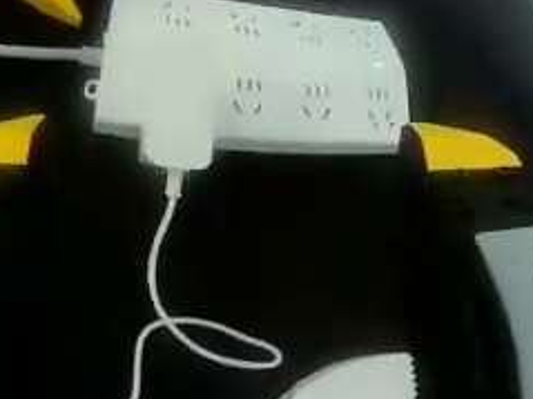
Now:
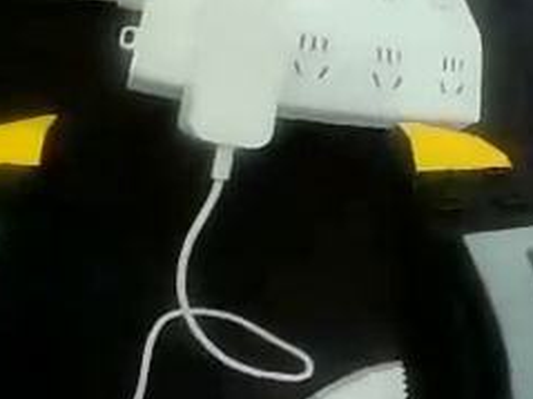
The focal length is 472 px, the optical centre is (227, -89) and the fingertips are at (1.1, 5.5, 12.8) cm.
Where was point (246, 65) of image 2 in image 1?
[189, 107]
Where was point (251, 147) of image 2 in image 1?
[198, 169]
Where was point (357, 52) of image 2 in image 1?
[288, 90]
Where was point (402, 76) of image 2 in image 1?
[330, 108]
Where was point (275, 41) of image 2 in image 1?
[214, 85]
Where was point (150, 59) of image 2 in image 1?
[110, 106]
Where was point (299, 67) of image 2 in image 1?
[238, 106]
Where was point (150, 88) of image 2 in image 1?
[111, 130]
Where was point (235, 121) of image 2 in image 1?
[181, 153]
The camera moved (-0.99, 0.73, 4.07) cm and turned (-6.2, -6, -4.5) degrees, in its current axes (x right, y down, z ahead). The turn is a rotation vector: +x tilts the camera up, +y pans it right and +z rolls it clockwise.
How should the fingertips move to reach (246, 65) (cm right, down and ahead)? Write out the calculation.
Match in image 1: (189, 107)
Lens distortion: too large to triangulate
Depth ≈ 16.6 cm
Right of the camera ≈ 0.7 cm
Down from the camera ≈ 5.6 cm
Offset = (right, down, depth) - fingertips = (0.7, 5.6, 16.6) - (1.1, 5.5, 12.8) = (-0.4, 0.1, 3.8) cm
Would the fingertips close on that exact spot? no
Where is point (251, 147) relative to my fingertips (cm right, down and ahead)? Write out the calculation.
Match in image 1: (198, 169)
Lens distortion: too large to triangulate
Depth ≈ 15.2 cm
Right of the camera ≈ 0.8 cm
Down from the camera ≈ 8.4 cm
Offset = (right, down, depth) - fingertips = (0.8, 8.4, 15.2) - (1.1, 5.5, 12.8) = (-0.3, 2.9, 2.4) cm
Would the fingertips close on that exact spot? no
